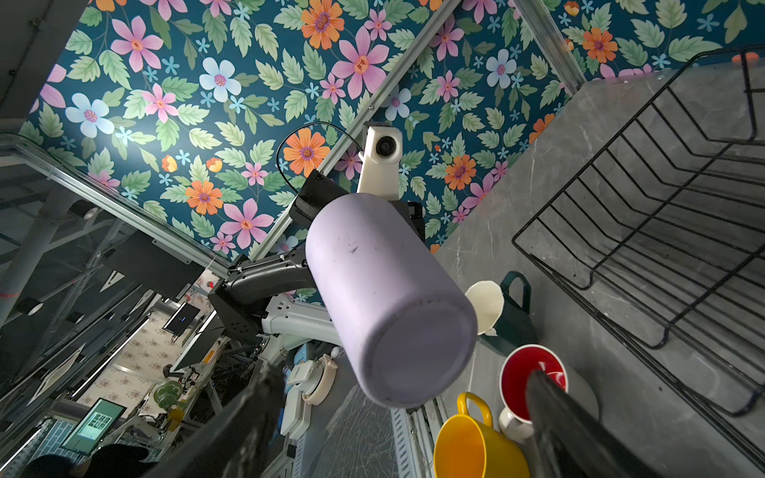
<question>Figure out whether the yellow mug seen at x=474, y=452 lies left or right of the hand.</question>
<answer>Right</answer>
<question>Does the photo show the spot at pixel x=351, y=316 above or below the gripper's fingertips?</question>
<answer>Above</answer>
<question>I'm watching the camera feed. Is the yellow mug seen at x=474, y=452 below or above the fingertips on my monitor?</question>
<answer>Below</answer>
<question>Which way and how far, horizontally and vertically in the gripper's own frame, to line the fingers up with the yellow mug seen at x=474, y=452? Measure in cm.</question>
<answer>10.0 cm to the right and 32.3 cm down</answer>
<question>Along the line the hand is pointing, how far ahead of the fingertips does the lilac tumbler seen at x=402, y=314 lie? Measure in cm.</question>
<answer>2.3 cm</answer>
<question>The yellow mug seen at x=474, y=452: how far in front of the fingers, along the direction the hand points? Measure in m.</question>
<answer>0.132 m</answer>
